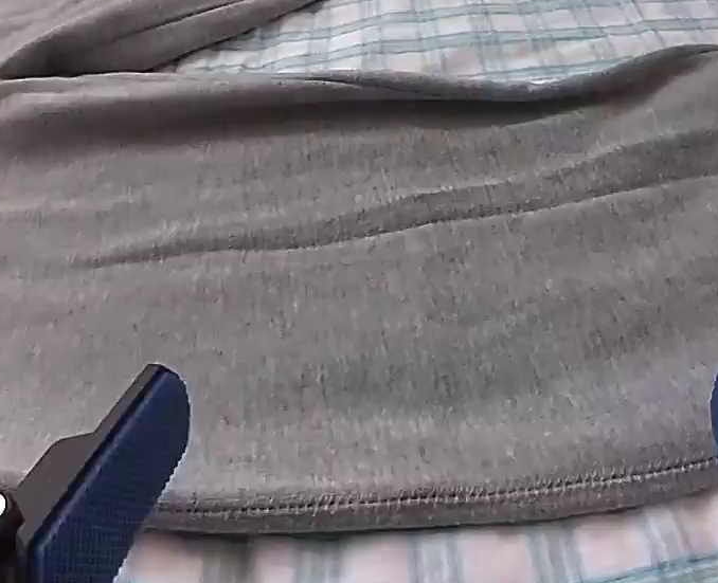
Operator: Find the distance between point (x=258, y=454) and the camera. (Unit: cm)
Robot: 20.2
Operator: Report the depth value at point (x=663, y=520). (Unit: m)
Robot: 0.165
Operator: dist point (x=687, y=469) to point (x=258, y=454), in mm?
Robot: 129
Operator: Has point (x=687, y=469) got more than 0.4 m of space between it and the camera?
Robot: No
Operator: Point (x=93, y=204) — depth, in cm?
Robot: 29.0
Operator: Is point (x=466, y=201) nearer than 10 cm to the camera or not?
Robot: No
